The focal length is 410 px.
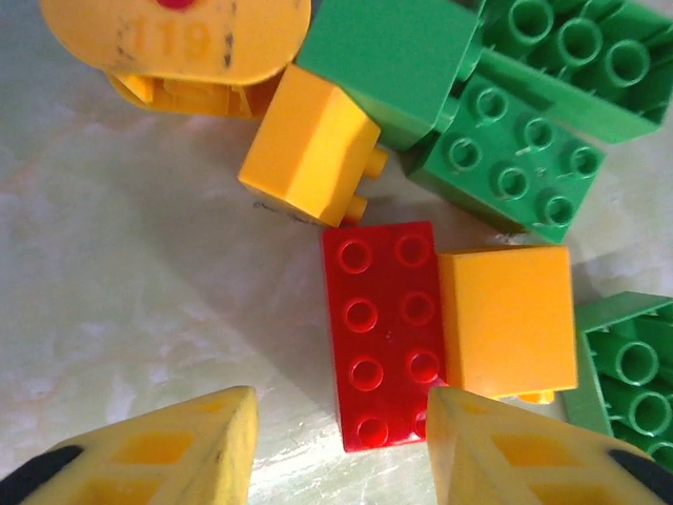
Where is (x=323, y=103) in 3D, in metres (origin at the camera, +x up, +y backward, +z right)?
(0.037, -0.102, -0.003)

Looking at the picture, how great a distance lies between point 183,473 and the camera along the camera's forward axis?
5.7cm

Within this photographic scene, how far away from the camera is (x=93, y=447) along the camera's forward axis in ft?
0.210

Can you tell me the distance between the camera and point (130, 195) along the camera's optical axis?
128 mm

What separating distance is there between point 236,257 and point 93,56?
0.064 m

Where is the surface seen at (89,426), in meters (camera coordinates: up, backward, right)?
(-0.054, -0.128, -0.077)

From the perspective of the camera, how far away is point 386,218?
0.444ft

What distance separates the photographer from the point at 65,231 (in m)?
0.126

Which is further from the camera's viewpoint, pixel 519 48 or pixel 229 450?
pixel 519 48

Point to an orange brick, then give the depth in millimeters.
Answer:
(507, 319), 107 millimeters

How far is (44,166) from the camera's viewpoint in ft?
0.410

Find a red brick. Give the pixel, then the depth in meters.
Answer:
(381, 335), 0.113 meters

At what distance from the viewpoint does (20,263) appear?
0.125m

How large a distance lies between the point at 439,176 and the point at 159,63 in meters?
0.078

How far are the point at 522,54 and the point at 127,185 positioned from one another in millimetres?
125

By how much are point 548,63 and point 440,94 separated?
0.043 meters

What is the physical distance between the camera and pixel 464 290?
106mm

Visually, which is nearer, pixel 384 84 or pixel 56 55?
pixel 384 84
